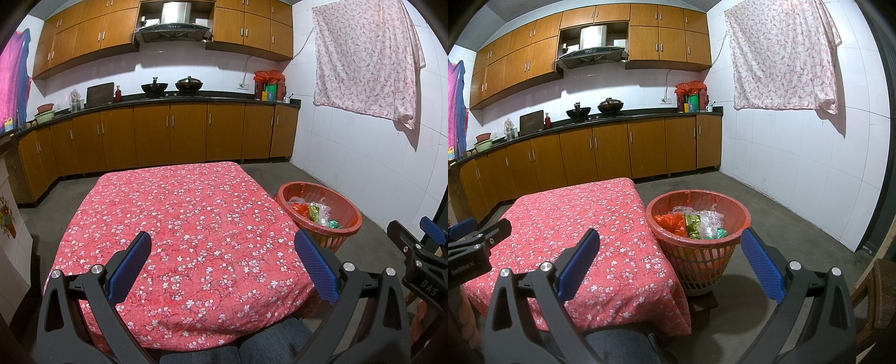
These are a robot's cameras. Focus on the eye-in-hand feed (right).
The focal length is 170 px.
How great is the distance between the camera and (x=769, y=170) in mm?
1414

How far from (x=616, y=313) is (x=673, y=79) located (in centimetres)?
255.7

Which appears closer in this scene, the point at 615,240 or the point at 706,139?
the point at 615,240

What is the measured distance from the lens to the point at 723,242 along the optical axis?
0.323m

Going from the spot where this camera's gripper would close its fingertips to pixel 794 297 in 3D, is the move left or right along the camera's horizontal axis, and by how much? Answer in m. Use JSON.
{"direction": "right", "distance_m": 0.049}

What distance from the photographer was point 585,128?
154.0 centimetres

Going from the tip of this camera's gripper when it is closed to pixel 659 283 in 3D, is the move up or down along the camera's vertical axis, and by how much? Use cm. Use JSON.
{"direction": "down", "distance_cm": 12.1}

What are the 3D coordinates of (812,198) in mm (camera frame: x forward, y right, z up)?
(977, 1067, -122)

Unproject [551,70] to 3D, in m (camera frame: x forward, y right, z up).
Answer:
(1.280, -1.362, 1.275)

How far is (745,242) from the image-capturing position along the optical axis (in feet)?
0.345

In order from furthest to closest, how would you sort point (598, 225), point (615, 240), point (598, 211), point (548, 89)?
point (548, 89), point (598, 211), point (598, 225), point (615, 240)

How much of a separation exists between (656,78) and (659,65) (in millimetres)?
234

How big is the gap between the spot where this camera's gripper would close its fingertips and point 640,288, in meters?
0.167

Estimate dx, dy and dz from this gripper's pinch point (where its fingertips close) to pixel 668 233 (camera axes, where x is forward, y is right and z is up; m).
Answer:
(0.215, -0.007, -0.069)

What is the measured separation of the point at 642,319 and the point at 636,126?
5.641 feet

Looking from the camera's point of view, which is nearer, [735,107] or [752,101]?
[752,101]

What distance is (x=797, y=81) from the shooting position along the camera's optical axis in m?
0.881

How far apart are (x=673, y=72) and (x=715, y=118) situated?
95.0 centimetres

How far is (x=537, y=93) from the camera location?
1579mm

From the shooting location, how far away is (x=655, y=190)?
175.4cm

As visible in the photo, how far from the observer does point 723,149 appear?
207.3 centimetres

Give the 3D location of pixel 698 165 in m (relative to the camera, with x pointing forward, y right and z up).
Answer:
(2.089, 0.336, 0.197)

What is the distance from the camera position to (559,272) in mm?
61

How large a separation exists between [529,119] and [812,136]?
306.9 cm

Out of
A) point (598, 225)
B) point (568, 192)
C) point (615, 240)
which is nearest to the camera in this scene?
point (615, 240)

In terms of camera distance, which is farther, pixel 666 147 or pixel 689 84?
pixel 689 84

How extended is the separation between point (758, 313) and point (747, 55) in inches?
79.37
